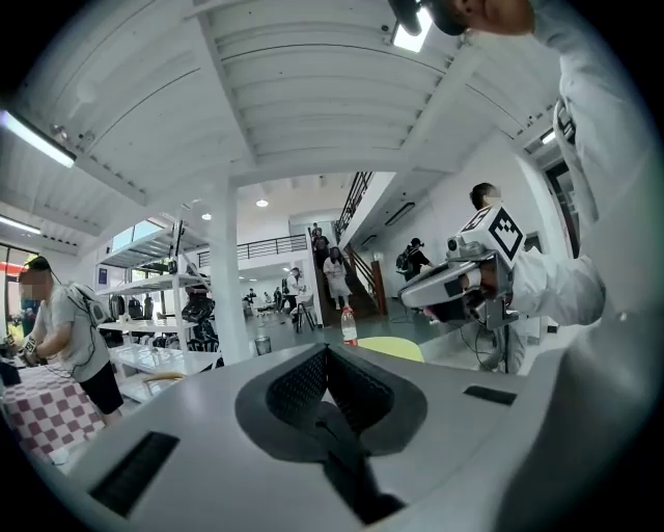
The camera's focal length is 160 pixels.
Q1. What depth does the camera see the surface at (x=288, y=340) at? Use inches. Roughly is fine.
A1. Roughly 103 in.

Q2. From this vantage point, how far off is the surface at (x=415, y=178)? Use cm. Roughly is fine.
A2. Roughly 248 cm.

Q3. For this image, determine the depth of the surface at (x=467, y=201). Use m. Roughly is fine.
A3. Roughly 2.04 m.

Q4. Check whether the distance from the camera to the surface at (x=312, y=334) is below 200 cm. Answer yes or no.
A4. No.

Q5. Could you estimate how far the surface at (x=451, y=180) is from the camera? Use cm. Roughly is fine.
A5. Roughly 221 cm.

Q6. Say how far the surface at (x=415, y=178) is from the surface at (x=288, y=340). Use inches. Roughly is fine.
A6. Roughly 149 in.

